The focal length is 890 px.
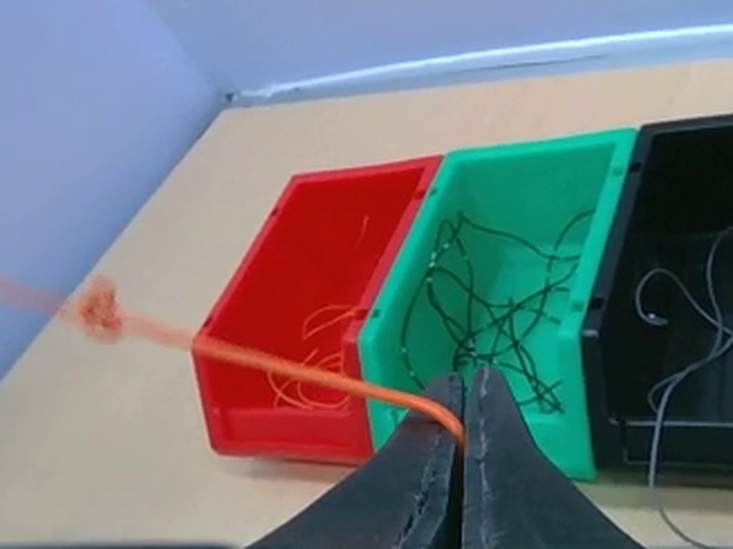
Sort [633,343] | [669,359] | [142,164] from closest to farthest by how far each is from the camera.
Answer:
[633,343], [669,359], [142,164]

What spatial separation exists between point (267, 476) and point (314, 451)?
65mm

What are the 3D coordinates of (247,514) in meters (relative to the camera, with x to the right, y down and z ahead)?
(-0.066, 0.136, 0.517)

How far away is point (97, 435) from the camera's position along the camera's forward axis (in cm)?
64.4

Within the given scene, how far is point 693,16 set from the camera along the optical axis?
62.0 cm

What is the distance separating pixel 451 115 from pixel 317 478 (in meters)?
0.326

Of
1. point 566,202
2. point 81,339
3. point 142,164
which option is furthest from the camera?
point 142,164

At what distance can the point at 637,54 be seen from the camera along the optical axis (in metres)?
0.651

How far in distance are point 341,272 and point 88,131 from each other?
40.2 cm

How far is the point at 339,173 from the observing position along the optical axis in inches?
22.51

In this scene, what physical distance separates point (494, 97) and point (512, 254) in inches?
7.81

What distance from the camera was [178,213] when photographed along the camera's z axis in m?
0.820

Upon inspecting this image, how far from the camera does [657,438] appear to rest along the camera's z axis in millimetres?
357

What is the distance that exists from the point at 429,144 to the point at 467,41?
0.408 feet

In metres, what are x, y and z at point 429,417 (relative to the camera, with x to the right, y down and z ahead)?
(0.009, 0.019, 0.120)

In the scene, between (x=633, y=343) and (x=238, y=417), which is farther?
(x=238, y=417)

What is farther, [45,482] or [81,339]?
[81,339]

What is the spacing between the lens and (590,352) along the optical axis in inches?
14.70

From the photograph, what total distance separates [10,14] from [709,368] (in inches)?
27.19

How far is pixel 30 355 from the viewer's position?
77.3cm

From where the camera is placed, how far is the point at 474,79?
0.755m

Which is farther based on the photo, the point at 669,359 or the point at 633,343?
the point at 669,359

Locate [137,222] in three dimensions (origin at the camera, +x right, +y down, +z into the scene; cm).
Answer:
(-20.4, -4.7, 84.6)
